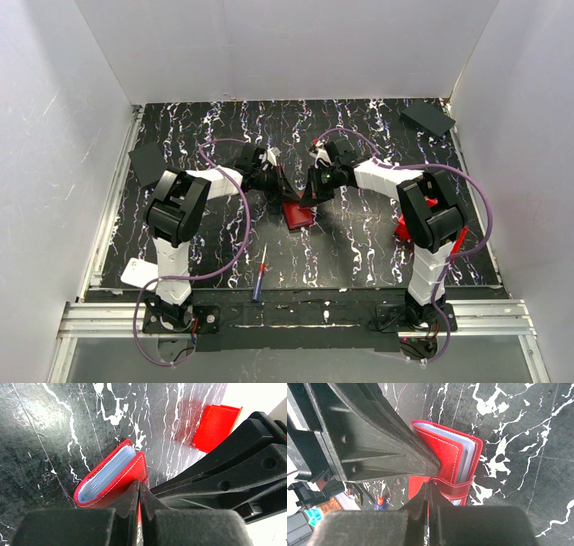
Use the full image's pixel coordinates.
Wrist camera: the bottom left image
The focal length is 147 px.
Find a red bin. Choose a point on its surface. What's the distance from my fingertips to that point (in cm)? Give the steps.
Where the fingertips would meet: at (138, 483), depth ~ 14.9 cm
Red bin: at (216, 425), depth ~ 36.7 cm
Ahead = object depth - fingertip depth = 36.7 - 14.9 = 21.8 cm
Right of the fingertips ~ 19.4 cm
Down from the fingertips ~ -11.9 cm
Distance = sqrt(ahead**2 + right**2 + down**2) = sqrt(21.8**2 + 19.4**2 + (-11.9)**2) = 31.5 cm
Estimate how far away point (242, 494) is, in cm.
12.3
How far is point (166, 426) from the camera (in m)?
0.22
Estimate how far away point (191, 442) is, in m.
0.39
